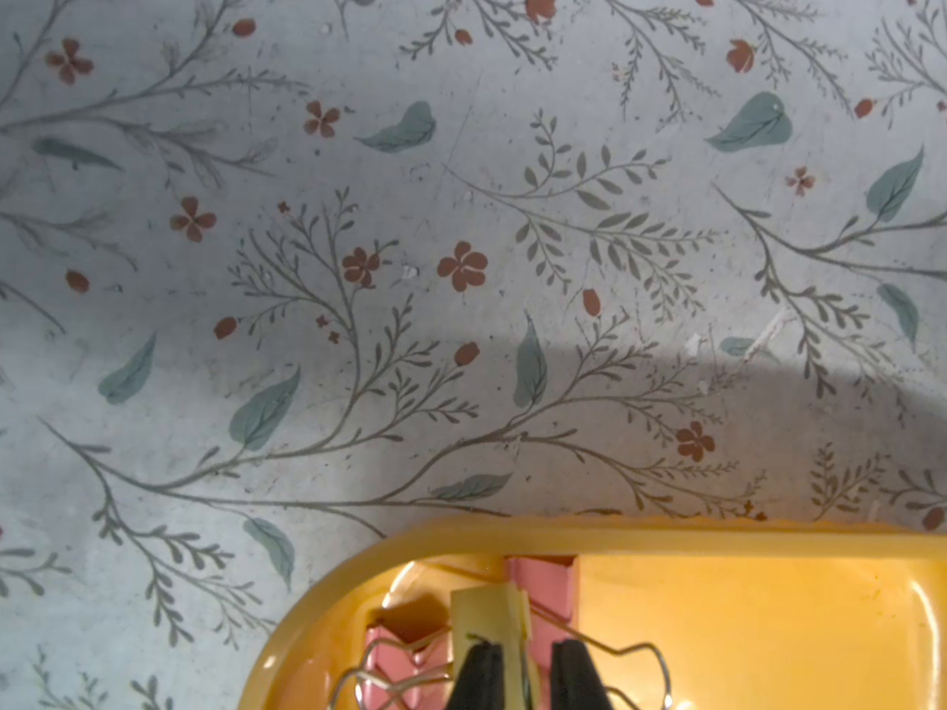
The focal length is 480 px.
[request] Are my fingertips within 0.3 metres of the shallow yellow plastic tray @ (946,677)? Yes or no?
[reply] yes
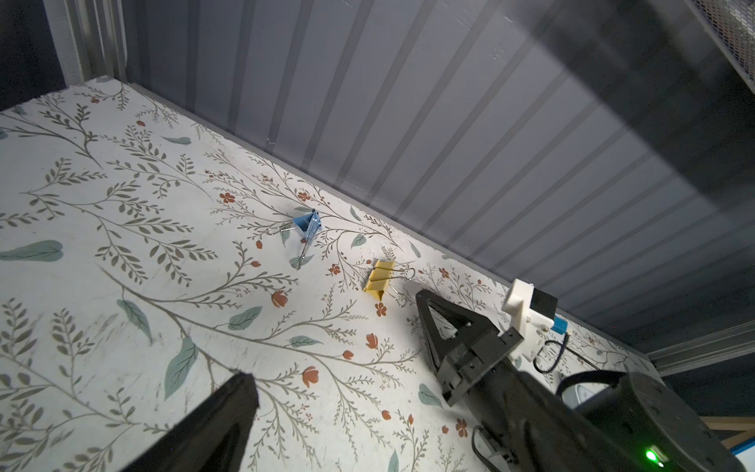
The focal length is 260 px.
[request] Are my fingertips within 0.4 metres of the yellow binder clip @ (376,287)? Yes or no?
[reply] yes
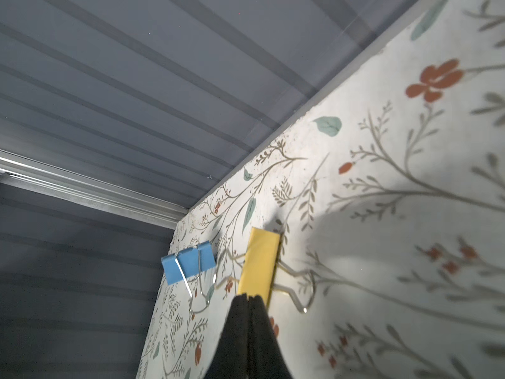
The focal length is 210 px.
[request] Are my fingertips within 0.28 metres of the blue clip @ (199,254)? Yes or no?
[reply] yes
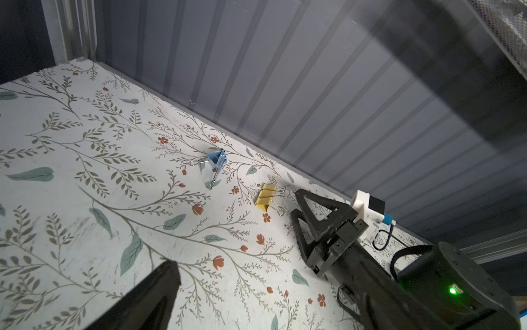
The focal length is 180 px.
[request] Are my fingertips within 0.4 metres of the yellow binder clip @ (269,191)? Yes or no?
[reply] yes
